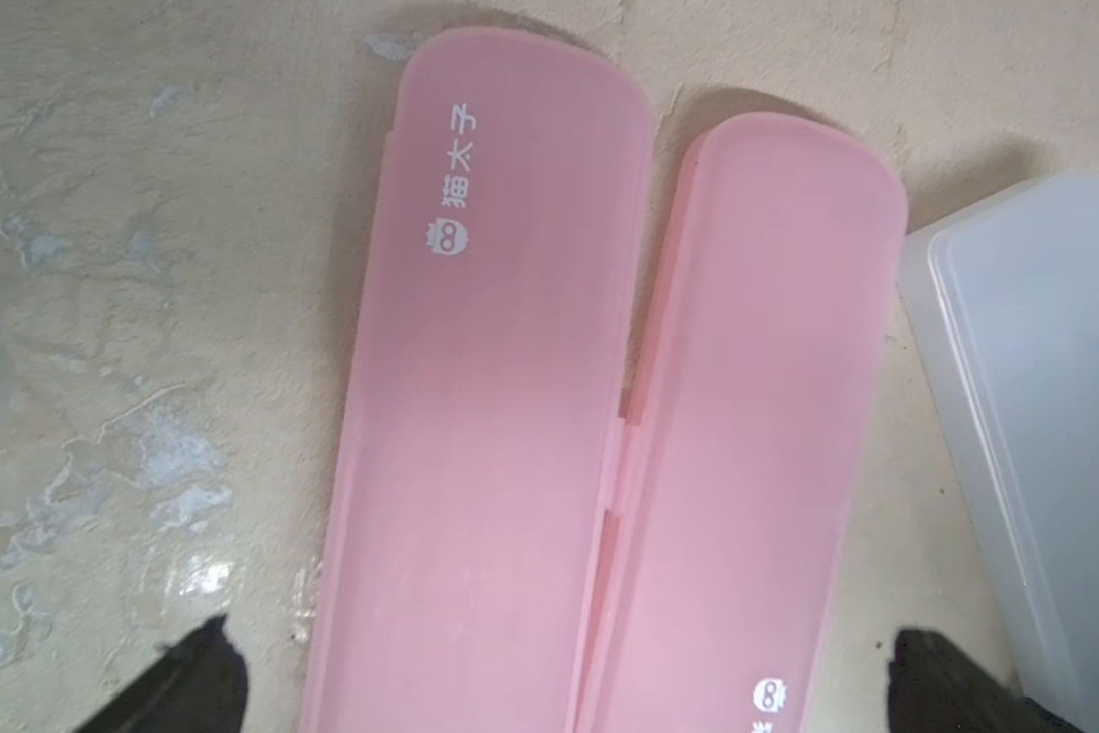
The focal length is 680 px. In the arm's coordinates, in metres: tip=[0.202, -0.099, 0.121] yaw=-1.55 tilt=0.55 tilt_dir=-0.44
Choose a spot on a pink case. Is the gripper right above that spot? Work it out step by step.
Pink case: pixel (492, 453)
Going straight down, the gripper lands at: (487, 485)
Error right in the picture ≈ 0.002 m
Error up in the picture ≈ 0.008 m
Picture right, in the arm's axes = (cos(yaw), sin(yaw)) = (cos(-1.55), sin(-1.55)) = (0.021, -1.000)
Picture up, in the arm's axes = (-sin(yaw), cos(yaw)) = (1.000, 0.021)
Move = error right * picture right + error up * picture up = 0.002 * (0.021, -1.000) + 0.008 * (1.000, 0.021) = (0.008, -0.002) m
Target = tip + move = (0.202, -0.099) + (0.008, -0.002) = (0.210, -0.101) m
Length of the move = sqrt(0.008^2 + (-0.002)^2) = 0.008 m
Lined up (within 0.02 m)? 0.008 < 0.02, so yes
